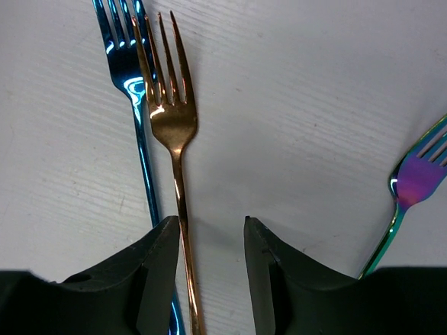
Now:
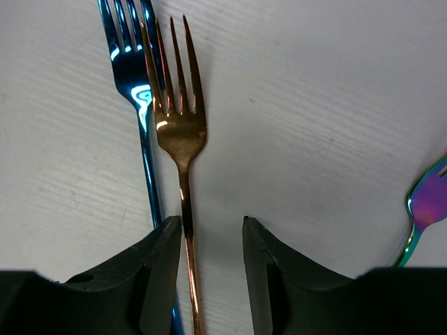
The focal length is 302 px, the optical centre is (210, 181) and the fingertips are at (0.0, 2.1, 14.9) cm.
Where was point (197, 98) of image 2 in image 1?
[187, 89]
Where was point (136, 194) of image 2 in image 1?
[133, 182]
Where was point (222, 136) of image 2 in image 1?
[212, 125]
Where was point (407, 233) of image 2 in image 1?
[391, 214]
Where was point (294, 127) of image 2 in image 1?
[279, 114]
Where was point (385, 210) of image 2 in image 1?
[370, 192]
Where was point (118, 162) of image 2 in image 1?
[116, 152]
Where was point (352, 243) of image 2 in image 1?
[340, 225]
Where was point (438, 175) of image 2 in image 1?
[418, 156]
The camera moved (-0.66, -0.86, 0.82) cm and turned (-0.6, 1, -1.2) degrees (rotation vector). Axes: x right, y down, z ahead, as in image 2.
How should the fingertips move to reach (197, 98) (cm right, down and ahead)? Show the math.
Match in image 1: (187, 89)
Lens distortion: small
Without the rotation = (187, 89) rotated by (0.6, -1, 1.2) degrees = (184, 85)
Disparity in x = 184 - 197 = -13 px
Pixels from centre = 184 - 210 = -26 px
Depth = (focal length * move right - pixels from centre * move ahead) / disparity = (302 * (-0.66) - (-26) * 0.82) / (-13) = (-199.32 - (-21.32)) / (-13) = -178 / (-13) = 13.7 cm
Right of the camera = (x - centre x) * depth / focal length = (197 - 210) * 13.7 / 302 = -0.6 cm
Down from the camera = (y - centre y) * depth / focal length = (98 - 181) * 13.7 / 302 = -3.8 cm
Offset = (right, down, depth) - fingertips = (-0.6, -3.8, 13.7) - (0.0, 2.1, 14.9) = (-0.6, -5.9, -1.2) cm
Between the fingers? no
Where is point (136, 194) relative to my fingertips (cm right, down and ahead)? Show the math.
Match in image 1: (133, 182)
Lens distortion: small
Without the rotation = (133, 182) rotated by (0.6, -1, 1.2) degrees = (127, 177)
Disparity in y = 177 - 194 = -17 px
Pixels from centre = 177 - 181 = -4 px
Depth = (focal length * move down - pixels from centre * move ahead) / disparity = (302 * (-0.86) - (-4) * 0.82) / (-17) = (-259.72 - (-3.28)) / (-17) = -256.44 / (-17) = 15.1 cm
Right of the camera = (x - centre x) * depth / focal length = (136 - 210) * 15.1 / 302 = -3.7 cm
Down from the camera = (y - centre y) * depth / focal length = (194 - 181) * 15.1 / 302 = 0.6 cm
Offset = (right, down, depth) - fingertips = (-3.7, 0.6, 15.1) - (0.0, 2.1, 14.9) = (-3.7, -1.5, 0.2) cm
Between the fingers? maybe
